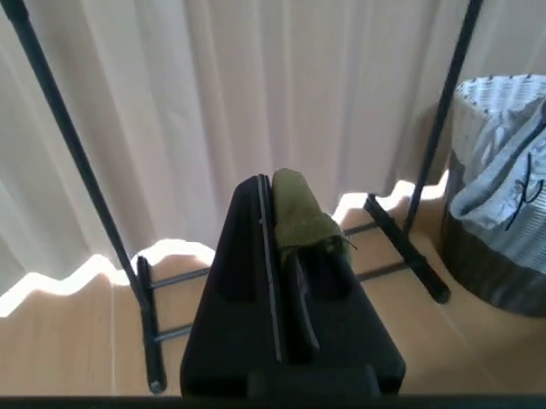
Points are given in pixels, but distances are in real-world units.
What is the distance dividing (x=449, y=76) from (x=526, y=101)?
12.03 inches

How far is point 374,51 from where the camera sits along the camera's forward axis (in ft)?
2.990

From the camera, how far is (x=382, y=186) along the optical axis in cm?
122.2

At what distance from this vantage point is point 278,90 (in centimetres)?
87.9

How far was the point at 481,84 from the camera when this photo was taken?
36.81 inches

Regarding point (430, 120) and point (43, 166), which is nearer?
point (43, 166)

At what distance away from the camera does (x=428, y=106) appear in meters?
1.045

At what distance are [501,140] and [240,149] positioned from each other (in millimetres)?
556

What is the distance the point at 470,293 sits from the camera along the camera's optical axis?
1.009 metres

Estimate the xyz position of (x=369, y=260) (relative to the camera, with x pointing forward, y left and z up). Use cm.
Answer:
(109.9, -27.3, -16.2)

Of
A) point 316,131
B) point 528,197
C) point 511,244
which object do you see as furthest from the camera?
point 316,131

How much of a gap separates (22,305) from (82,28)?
31.57 inches

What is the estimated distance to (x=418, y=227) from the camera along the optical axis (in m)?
1.170

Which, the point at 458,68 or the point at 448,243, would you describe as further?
the point at 448,243

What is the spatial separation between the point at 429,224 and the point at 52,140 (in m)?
1.054

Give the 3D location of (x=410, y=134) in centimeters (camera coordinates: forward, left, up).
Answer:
(109.1, -38.5, 19.9)

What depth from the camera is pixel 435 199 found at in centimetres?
125.1

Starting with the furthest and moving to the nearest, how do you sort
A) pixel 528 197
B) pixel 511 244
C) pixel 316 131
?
pixel 316 131 > pixel 511 244 > pixel 528 197

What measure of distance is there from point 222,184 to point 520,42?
0.839 m

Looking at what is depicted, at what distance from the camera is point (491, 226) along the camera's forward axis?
0.781 m

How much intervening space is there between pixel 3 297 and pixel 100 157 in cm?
56.4

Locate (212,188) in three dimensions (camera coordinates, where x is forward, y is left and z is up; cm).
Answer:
(90.7, 15.1, 4.1)

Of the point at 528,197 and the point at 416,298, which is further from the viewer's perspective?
the point at 416,298
